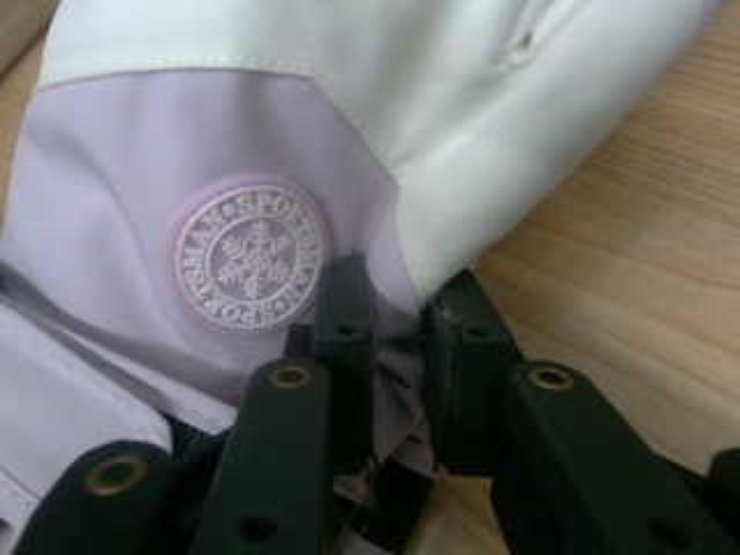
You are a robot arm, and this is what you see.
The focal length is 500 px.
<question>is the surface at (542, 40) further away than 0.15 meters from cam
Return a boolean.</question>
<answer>False</answer>
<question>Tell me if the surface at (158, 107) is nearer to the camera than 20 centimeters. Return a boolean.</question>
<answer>True</answer>
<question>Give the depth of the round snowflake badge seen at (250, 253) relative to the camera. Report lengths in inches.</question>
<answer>3.4 inches</answer>
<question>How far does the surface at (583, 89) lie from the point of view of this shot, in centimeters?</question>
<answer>8.2 centimeters</answer>
